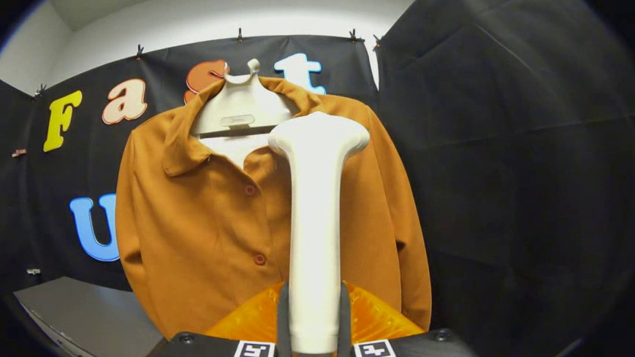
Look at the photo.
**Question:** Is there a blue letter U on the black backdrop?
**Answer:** Yes, there is.

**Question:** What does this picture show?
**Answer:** It shows a white T-shaped tool held up in front of an orange-brown collared garment on a hanger, with a black backdrop behind.

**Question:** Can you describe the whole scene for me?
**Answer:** An orange-brown buttoned garment hangs on a white hanger in front of black cloth decorated with colourful letters. In the foreground, a white T-shaped object with a long handle stands upright in front of the garment. Black-and-white square markers are visible near the bottom edge.

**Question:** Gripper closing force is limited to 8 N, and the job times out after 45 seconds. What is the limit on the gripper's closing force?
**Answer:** The gripper's closing force is limited to 8 N.

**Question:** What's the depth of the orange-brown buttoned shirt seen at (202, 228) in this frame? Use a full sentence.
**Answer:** In this image, the depth of the orange-brown buttoned shirt seen at (202, 228) is roughly 26.8 cm.

